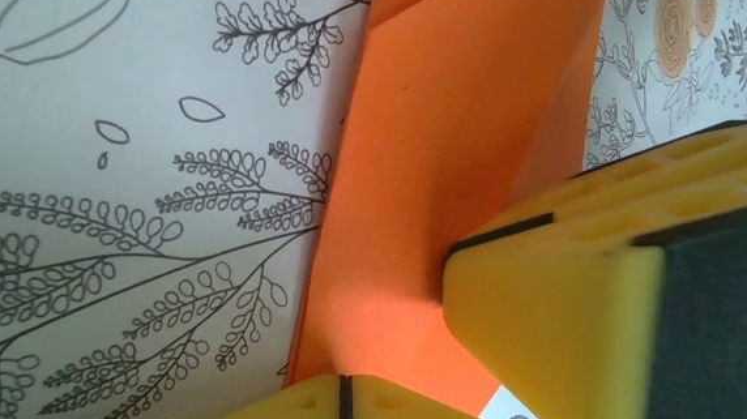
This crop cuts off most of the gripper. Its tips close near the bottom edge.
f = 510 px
aim check on the paper @ column 462, row 135, tolerance 20 mm
=> No.
What advance is still needed to bring the fingertips level with the paper @ column 462, row 135 in millimeters?
=> 30 mm.
